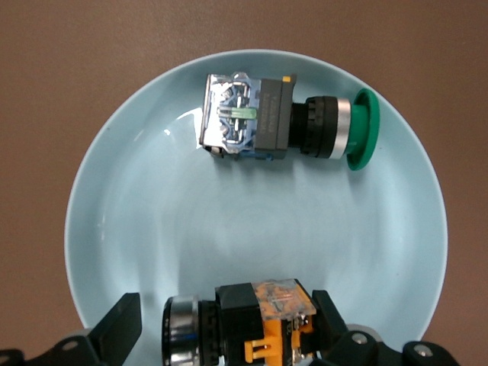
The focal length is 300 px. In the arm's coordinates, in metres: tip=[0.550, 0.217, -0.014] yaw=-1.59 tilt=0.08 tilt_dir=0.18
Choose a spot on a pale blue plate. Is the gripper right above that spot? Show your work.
Pale blue plate: pixel (114, 199)
Where the gripper would land: (227, 298)
Error right in the image: about -0.058 m
Error up in the image: about 0.056 m
Image right, in the arm's axes = (cos(yaw), sin(yaw)) = (cos(-1.59), sin(-1.59)) = (-0.019, -1.000)
Image up, in the arm's axes = (-sin(yaw), cos(yaw)) = (1.000, -0.019)
Move = error right * image right + error up * image up = -0.058 * (-0.019, -1.000) + 0.056 * (1.000, -0.019) = (0.057, 0.057) m
Target = tip + move = (0.550, 0.217) + (0.057, 0.057) = (0.607, 0.274) m
Distance to move = sqrt(0.057^2 + 0.057^2) = 0.081 m
Lined up (within 0.02 m)? 0.081 >= 0.02, so no
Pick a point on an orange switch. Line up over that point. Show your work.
Orange switch: pixel (264, 320)
Where the gripper would land: (227, 298)
Error right in the image: about 0.019 m
Error up in the image: about 0.007 m (measured in the arm's xy plane; from this camera angle, the point appears below the landing spot)
Image right, in the arm's axes = (cos(yaw), sin(yaw)) = (cos(-1.59), sin(-1.59)) = (-0.019, -1.000)
Image up, in the arm's axes = (-sin(yaw), cos(yaw)) = (1.000, -0.019)
Move = error right * image right + error up * image up = 0.019 * (-0.019, -1.000) + 0.007 * (1.000, -0.019) = (0.007, -0.019) m
Target = tip + move = (0.550, 0.217) + (0.007, -0.019) = (0.557, 0.198) m
Distance to move = sqrt(0.007^2 + (-0.019)^2) = 0.02025 m
Lined up before moving (within 0.02 m)? 0.02025 >= 0.02, so no
